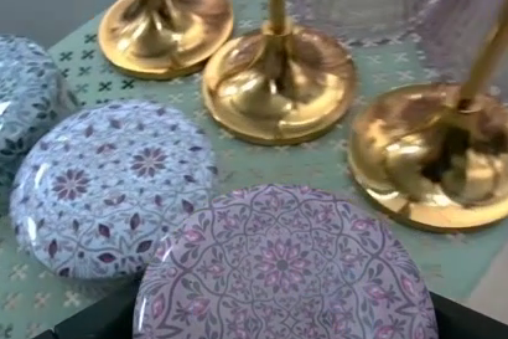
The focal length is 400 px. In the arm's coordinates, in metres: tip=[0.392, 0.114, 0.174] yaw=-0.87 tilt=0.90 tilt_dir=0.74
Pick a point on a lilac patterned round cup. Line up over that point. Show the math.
Lilac patterned round cup: at (289, 316)
Spot straight below the gripper: (273, 297)
Offset right in the image ≈ 0.001 m
Offset up in the image ≈ -0.016 m
Image right, in the arm's axes = (cos(yaw), sin(yaw)) = (cos(-0.87), sin(-0.87)) = (0.645, -0.764)
Image up, in the arm's axes = (-sin(yaw), cos(yaw)) = (0.764, 0.645)
Move = offset right × image right + offset up × image up = 0.001 × (0.645, -0.764) + (-0.016) × (0.764, 0.645) = (-0.012, -0.011) m
Goal = tip + move = (0.392, 0.114) + (-0.012, -0.011) = (0.380, 0.103) m
Length of the move = √((-0.012)² + (-0.011)²) = 0.016 m
Lined up to begin with (within 0.02 m)? 0.016 < 0.02, so yes
